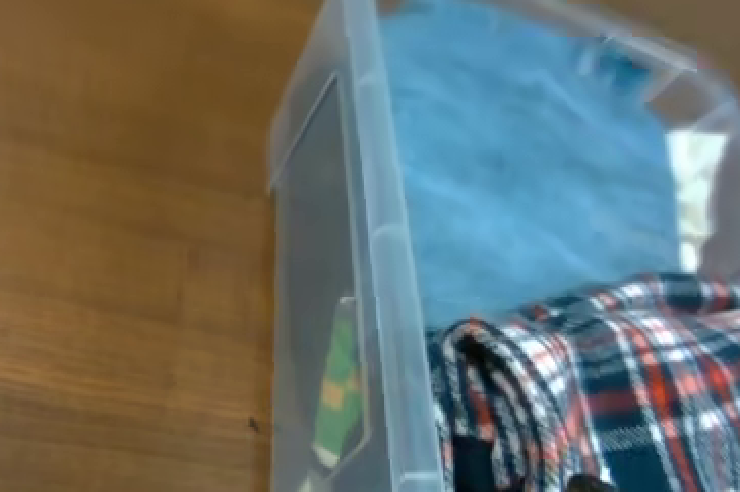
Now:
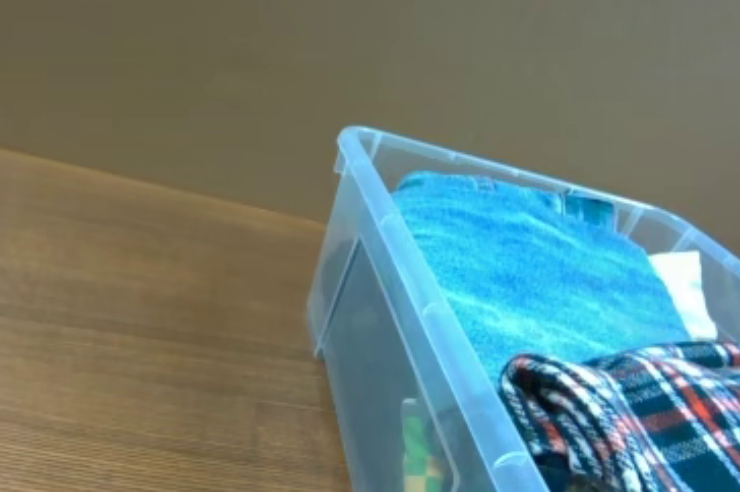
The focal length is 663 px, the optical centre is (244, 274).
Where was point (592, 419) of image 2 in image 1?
[531, 420]
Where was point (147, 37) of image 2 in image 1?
out of view
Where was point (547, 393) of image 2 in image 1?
[492, 369]
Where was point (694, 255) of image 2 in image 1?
[719, 139]
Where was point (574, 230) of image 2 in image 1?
[593, 101]
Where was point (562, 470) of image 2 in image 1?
[482, 463]
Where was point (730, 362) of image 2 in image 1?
[712, 305]
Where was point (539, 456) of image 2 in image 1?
[462, 440]
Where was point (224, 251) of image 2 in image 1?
[186, 43]
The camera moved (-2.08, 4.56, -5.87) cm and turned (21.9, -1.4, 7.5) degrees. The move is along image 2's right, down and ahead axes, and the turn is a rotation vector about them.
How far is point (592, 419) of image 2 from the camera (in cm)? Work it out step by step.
In image 1: (531, 420)
Lens distortion: small
Corrected for the turn = (531, 420) rotated by (-21.9, 1.4, -7.5) degrees = (640, 678)
Parallax in y = 678 - 419 = 259 px
Pixels from centre = 678 - 274 = 404 px
Depth = (focal length * move down - pixels from centre * move ahead) / parallax = (663 * 4.56 - 404 * (-5.87)) / 259 = (3023.28 - (-2371.48)) / 259 = 5394.76 / 259 = 20.8 cm
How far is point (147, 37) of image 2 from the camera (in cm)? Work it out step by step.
In image 1: out of view, so can't triangulate
Depth ≈ 53.4 cm
